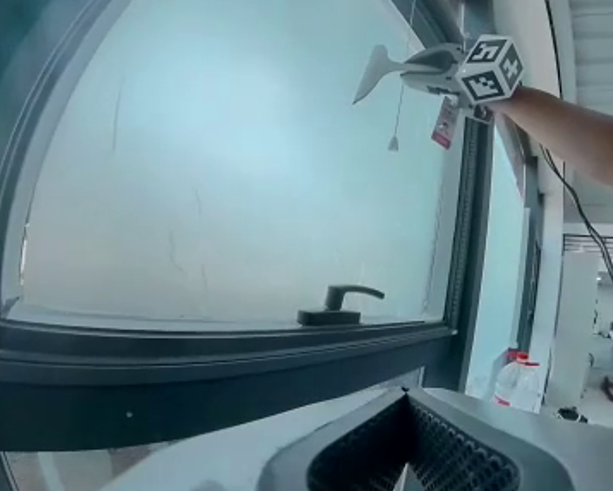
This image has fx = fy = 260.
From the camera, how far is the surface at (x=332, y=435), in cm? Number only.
7.1

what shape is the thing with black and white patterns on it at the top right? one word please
cube

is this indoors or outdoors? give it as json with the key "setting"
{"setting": "indoors"}

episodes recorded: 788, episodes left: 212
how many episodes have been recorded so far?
788 episodes

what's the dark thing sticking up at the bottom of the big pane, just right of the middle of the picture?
it's a window handle.

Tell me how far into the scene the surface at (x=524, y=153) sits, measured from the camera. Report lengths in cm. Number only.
176.3

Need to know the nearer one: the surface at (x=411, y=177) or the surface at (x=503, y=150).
surface at (x=411, y=177)

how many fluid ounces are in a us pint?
16 fluid ounces

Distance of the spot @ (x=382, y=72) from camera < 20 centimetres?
no

